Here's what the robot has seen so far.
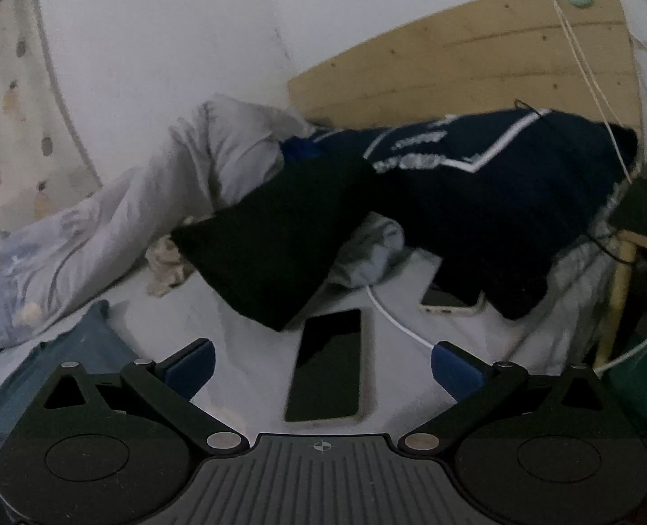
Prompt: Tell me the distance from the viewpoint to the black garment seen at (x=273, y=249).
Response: 17.2 in

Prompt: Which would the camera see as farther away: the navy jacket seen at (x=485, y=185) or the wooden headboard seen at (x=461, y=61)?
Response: the wooden headboard

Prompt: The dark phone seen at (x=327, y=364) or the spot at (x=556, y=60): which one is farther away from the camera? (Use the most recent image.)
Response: the spot at (x=556, y=60)

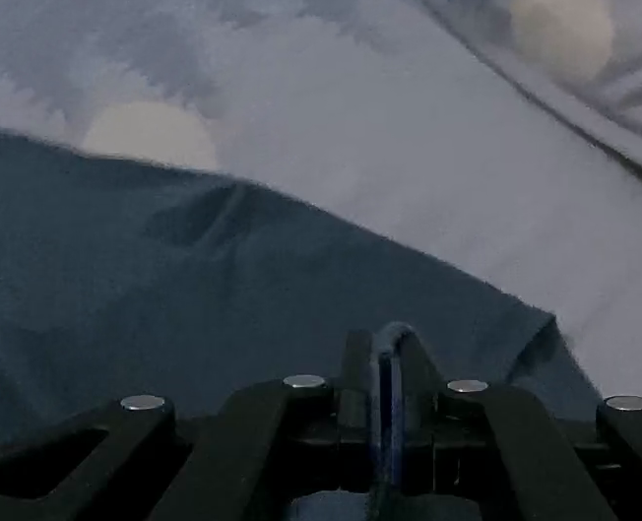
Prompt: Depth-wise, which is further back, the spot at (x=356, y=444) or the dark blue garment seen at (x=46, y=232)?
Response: the dark blue garment seen at (x=46, y=232)

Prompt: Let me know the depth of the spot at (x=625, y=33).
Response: 18.4 in

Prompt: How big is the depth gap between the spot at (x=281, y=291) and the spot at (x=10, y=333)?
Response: 2.2 in

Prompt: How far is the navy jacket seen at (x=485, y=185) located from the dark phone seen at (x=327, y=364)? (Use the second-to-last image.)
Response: 11.0 in

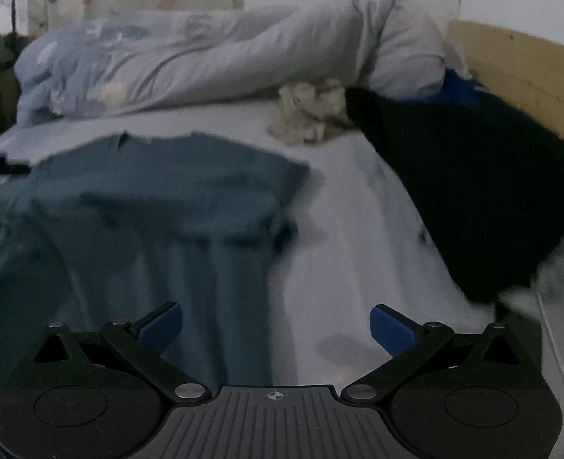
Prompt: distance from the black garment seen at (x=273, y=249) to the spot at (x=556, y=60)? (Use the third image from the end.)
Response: 24.8 in

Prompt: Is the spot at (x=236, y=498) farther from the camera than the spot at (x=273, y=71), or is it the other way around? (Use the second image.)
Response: the spot at (x=273, y=71)

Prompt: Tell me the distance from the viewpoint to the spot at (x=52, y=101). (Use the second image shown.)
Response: 16.5 in

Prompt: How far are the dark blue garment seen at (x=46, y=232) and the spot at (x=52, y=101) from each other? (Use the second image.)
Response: 4.0 in

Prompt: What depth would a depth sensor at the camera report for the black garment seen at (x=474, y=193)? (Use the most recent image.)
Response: 10.4 in

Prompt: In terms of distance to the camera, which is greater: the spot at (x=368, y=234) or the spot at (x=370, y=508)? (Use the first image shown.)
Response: the spot at (x=368, y=234)

